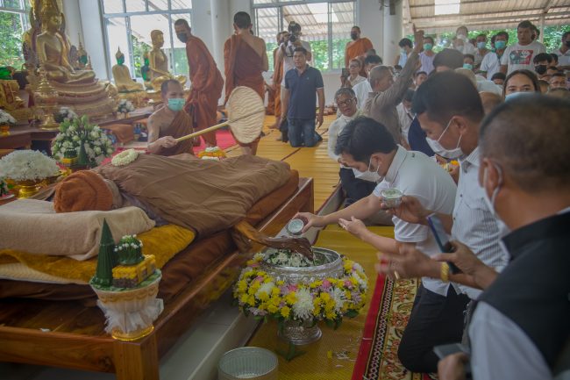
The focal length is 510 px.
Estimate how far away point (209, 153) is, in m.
4.391
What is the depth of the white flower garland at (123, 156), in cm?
277.2
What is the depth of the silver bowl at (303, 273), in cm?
241.6
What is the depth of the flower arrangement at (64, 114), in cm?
658.6
